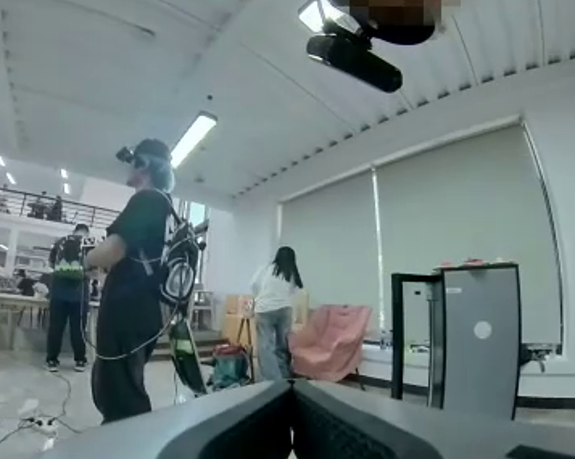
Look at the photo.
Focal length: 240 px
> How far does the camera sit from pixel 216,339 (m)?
It's 3.964 m away.
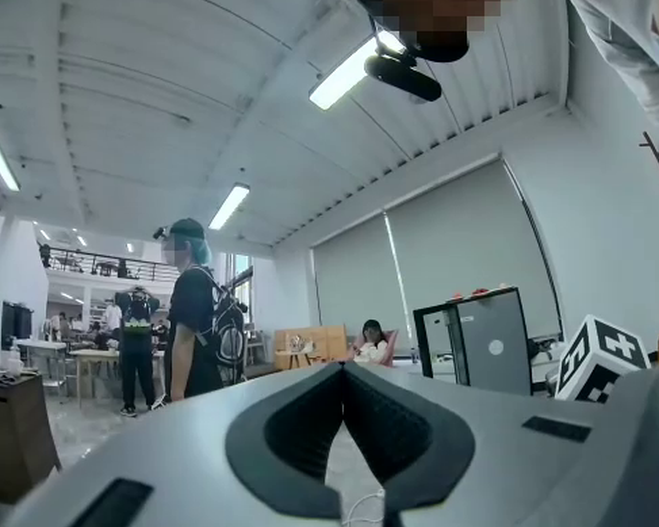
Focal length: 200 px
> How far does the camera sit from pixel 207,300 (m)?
It's 0.881 m away.
